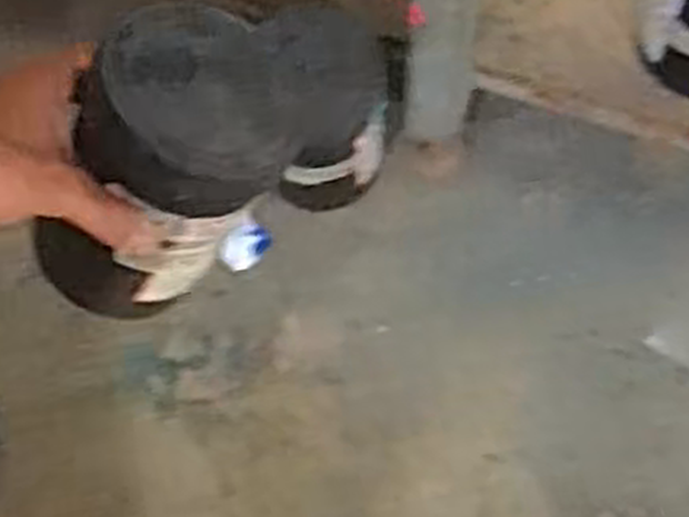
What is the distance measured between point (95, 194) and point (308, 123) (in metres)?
0.33

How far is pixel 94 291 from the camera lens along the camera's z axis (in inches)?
24.89

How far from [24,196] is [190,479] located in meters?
0.42

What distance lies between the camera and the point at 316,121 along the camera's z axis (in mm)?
842

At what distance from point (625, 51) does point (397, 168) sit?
0.702 feet

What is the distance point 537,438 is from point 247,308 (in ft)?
0.82

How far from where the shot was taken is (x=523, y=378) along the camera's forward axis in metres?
0.90

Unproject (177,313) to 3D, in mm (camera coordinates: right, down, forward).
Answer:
(-140, 45, 929)

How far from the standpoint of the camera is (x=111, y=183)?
541 mm

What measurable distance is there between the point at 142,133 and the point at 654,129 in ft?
1.52

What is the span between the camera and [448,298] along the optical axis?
93.1 cm

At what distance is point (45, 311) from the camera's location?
0.94 meters

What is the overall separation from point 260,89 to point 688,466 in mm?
494

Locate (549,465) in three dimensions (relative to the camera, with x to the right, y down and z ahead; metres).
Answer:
(0.154, 0.155, 0.880)

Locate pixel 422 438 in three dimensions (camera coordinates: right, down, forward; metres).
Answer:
(0.059, 0.138, 0.889)

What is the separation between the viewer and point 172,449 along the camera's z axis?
2.921ft

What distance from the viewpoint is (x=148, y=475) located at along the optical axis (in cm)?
88.2

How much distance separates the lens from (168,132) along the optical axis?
0.54 m
